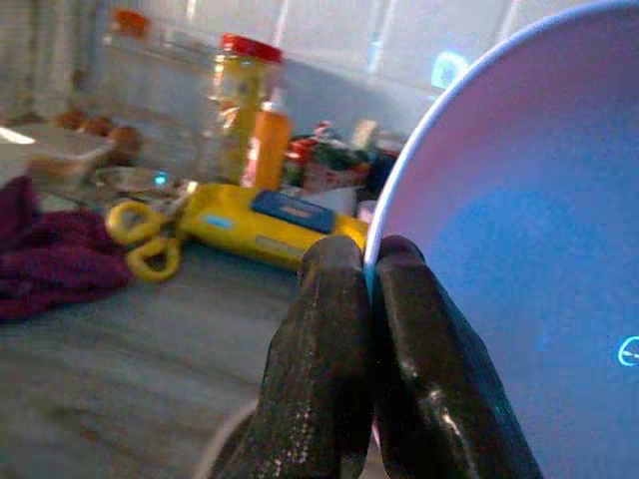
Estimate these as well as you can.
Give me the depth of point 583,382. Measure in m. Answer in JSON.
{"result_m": 0.127}
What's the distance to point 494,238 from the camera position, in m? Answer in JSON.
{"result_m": 0.121}
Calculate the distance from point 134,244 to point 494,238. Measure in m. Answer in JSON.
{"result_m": 0.295}
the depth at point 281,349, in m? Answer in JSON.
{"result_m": 0.064}
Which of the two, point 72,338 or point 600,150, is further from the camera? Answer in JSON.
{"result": "point 72,338"}
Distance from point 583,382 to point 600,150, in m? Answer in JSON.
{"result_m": 0.073}
